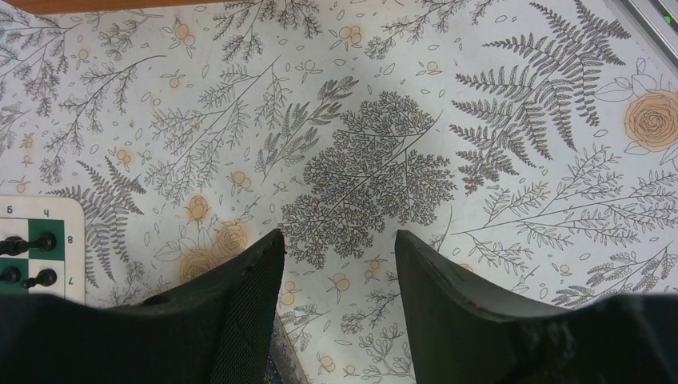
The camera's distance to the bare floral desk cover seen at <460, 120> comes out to 10.2 inches.
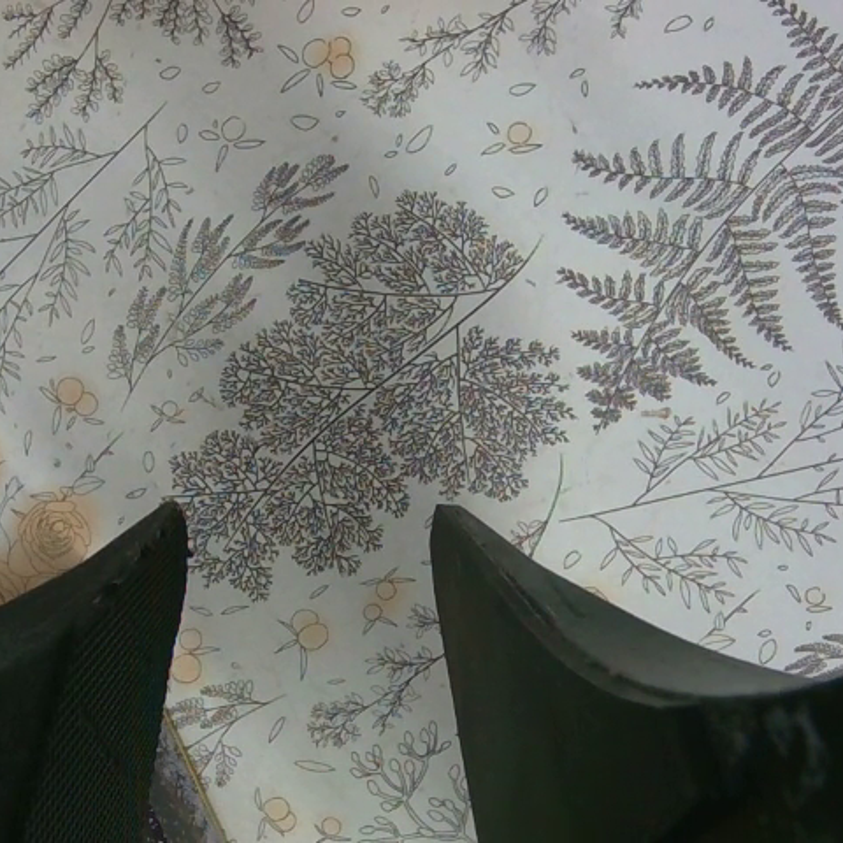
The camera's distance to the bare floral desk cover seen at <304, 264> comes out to 10.1 inches.
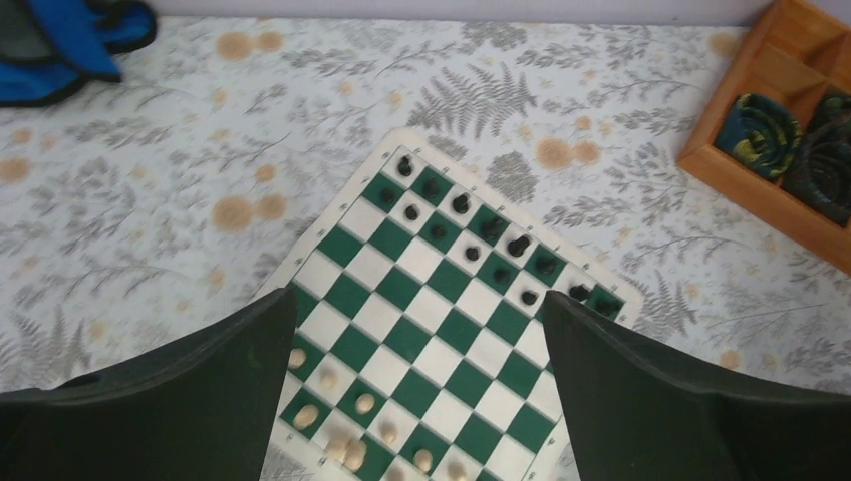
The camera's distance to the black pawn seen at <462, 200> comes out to 18.2 inches.
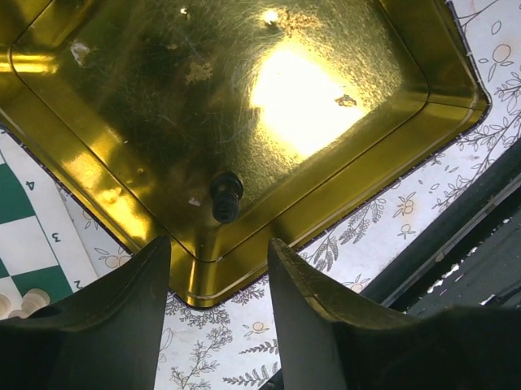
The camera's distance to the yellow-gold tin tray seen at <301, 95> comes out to 7.6 inches.
